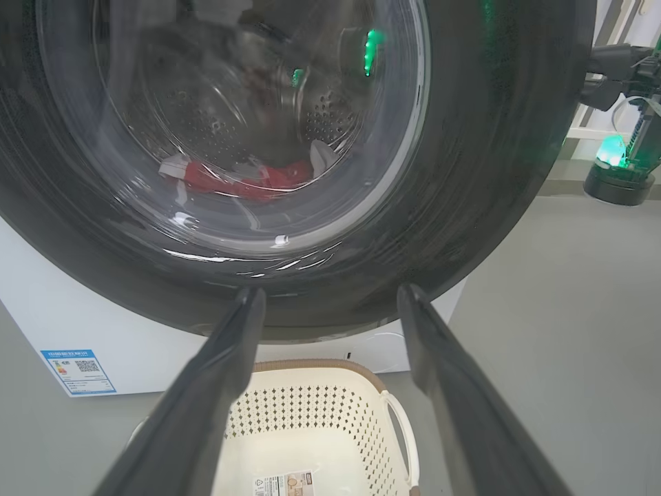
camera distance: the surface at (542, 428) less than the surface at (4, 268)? No
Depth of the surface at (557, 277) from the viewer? The z-distance from the camera to the surface at (557, 277) is 0.923m.
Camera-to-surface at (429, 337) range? The camera is separated from the surface at (429, 337) by 0.081m.
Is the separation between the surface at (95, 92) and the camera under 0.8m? Yes
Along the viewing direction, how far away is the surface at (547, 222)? The surface at (547, 222) is at a depth of 1.204m.
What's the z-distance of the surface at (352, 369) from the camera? As far as I can tell, the surface at (352, 369) is 0.457m from the camera.
